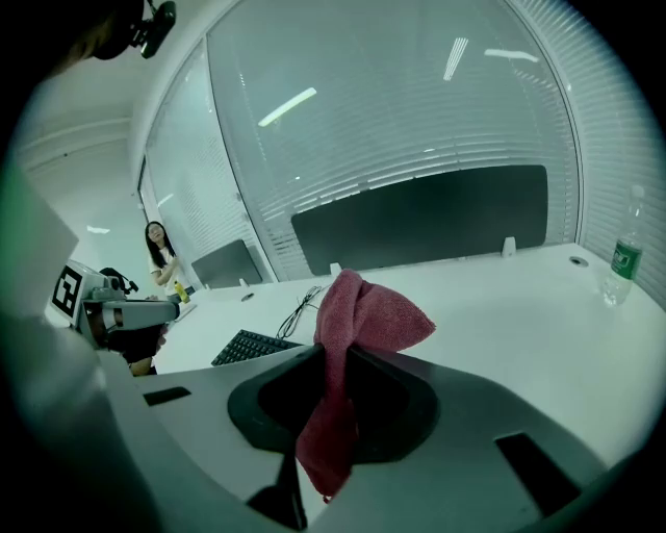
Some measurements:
Of the two, the point at (x=449, y=273) and the keyboard at pixel (x=256, y=346), the one nearest the camera is the keyboard at pixel (x=256, y=346).
Of the two, the point at (x=334, y=200) and the point at (x=406, y=384), the one nearest the camera is the point at (x=406, y=384).
Of the two, the point at (x=339, y=294) and the point at (x=265, y=167), the one nearest the camera is the point at (x=339, y=294).
Of the two, the point at (x=364, y=178) and the point at (x=333, y=296), the one nearest the camera is the point at (x=333, y=296).
